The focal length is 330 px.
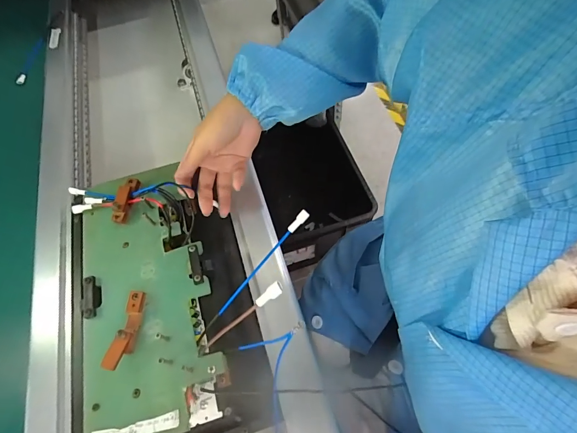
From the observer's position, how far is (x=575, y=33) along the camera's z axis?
0.599ft

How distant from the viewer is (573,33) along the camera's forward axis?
18.3cm

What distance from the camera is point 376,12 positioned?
334 mm

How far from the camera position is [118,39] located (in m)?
0.805

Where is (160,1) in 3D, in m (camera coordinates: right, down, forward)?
(-0.281, -0.470, 0.732)

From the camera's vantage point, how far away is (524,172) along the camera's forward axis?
0.599 ft

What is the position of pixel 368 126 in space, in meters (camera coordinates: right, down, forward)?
(0.318, -0.356, 1.326)

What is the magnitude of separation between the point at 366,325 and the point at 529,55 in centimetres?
37.2

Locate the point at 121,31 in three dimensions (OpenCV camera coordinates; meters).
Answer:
(-0.397, -0.439, 0.794)

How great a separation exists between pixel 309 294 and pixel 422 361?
32.4 centimetres

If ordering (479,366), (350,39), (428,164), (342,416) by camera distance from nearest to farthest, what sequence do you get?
(479,366)
(428,164)
(350,39)
(342,416)

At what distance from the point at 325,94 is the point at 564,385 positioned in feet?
1.041

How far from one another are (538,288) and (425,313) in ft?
0.379

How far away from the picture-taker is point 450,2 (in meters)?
0.240

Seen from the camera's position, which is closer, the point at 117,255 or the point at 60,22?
the point at 117,255

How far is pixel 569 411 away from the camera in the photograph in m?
0.165

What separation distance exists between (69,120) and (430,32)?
0.545 metres

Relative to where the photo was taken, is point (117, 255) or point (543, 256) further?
point (117, 255)

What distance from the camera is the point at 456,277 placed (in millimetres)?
259

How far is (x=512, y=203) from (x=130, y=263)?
36.5 cm

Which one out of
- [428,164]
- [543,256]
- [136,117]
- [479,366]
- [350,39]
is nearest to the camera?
[543,256]

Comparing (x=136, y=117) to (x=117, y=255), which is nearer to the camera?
(x=117, y=255)

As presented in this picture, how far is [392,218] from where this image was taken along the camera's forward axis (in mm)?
345
